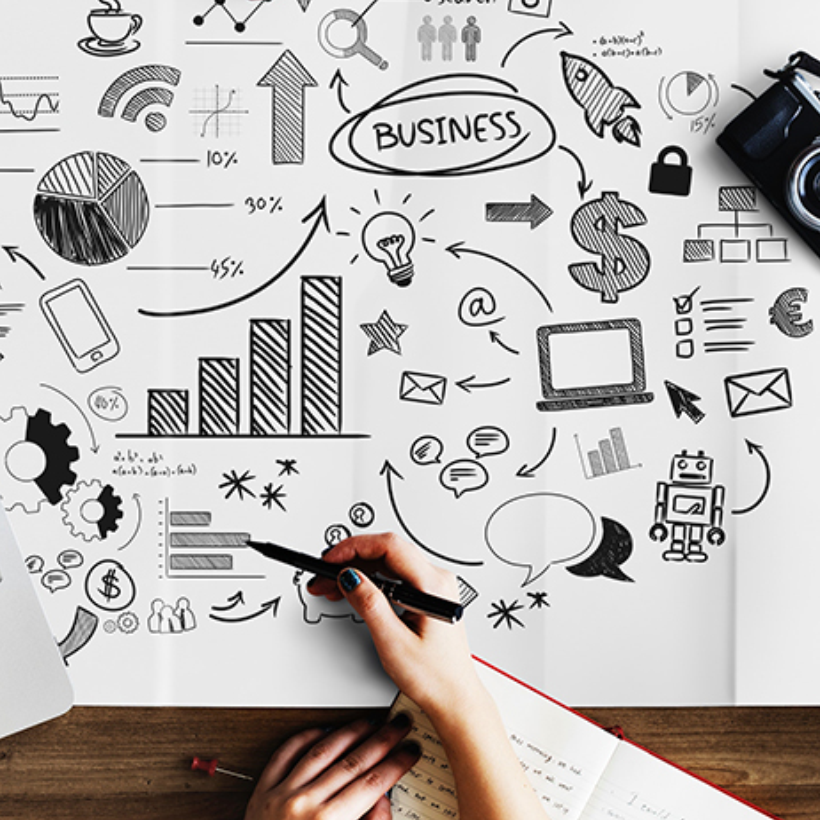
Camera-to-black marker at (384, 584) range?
82.3 centimeters
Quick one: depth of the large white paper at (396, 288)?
86.4 centimeters
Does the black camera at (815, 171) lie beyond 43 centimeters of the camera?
Yep
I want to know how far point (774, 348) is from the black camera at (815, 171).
10.9 centimeters
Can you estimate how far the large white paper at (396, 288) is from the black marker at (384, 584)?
17.6 centimeters
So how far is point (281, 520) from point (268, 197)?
19.4 centimeters
